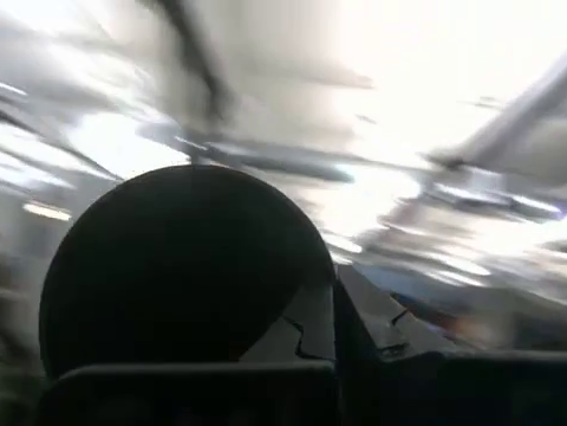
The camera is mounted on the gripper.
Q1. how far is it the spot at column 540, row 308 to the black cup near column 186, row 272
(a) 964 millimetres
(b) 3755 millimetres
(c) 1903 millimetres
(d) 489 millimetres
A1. (b) 3755 millimetres

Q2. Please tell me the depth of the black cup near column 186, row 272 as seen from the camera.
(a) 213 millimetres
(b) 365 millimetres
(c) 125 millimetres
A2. (c) 125 millimetres

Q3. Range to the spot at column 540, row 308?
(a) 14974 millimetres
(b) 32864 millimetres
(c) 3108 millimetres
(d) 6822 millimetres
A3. (c) 3108 millimetres

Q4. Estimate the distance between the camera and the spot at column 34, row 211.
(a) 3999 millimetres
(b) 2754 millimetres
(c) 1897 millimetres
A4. (b) 2754 millimetres

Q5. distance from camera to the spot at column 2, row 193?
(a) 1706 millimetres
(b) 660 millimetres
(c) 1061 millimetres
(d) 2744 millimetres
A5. (d) 2744 millimetres

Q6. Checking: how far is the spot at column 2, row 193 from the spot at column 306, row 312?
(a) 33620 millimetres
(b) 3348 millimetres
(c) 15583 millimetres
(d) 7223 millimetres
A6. (b) 3348 millimetres

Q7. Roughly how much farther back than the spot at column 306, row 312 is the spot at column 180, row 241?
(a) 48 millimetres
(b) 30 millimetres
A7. (a) 48 millimetres

